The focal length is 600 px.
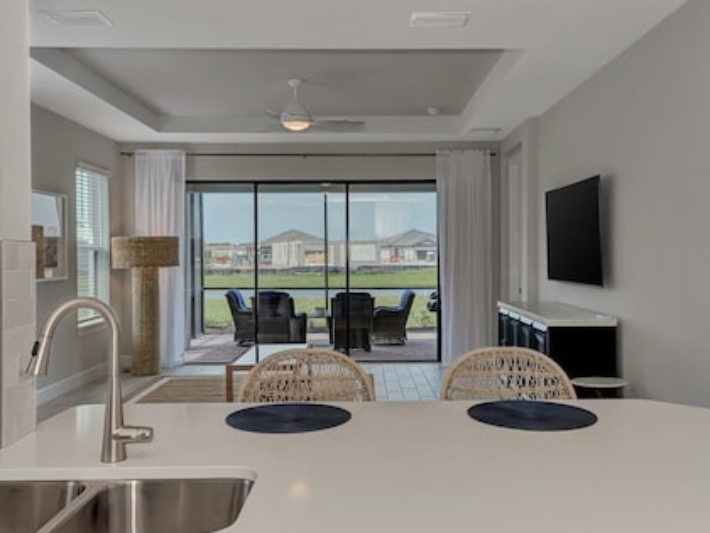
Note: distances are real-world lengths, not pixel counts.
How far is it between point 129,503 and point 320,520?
0.51 metres

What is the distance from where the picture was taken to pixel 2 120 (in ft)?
4.92

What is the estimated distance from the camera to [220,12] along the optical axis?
3061 mm

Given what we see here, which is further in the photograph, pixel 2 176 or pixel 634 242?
pixel 634 242

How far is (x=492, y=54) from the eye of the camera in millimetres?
4324

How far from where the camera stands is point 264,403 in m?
1.92

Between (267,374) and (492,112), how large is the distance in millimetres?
3970

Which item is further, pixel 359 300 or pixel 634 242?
pixel 359 300

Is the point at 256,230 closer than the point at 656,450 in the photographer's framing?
No

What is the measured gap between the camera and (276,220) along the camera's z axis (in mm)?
7108

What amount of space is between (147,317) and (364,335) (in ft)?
8.09

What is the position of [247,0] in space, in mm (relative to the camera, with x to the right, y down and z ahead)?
(-527, -1308, 2922)

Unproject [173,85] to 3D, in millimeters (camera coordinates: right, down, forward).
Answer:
(-1584, -1582, 5212)

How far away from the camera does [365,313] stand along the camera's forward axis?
7.16m

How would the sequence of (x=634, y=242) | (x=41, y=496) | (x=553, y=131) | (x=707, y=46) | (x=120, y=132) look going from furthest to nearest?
(x=120, y=132) → (x=553, y=131) → (x=634, y=242) → (x=707, y=46) → (x=41, y=496)

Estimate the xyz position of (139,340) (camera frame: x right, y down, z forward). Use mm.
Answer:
(-2310, 795, 6470)

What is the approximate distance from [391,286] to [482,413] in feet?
17.9

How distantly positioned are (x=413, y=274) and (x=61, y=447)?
5.87 meters

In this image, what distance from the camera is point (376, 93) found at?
5483 millimetres

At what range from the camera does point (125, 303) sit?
22.5ft

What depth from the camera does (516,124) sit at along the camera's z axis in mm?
5841

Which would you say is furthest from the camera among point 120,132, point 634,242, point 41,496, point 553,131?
point 120,132

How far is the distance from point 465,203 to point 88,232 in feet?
13.5
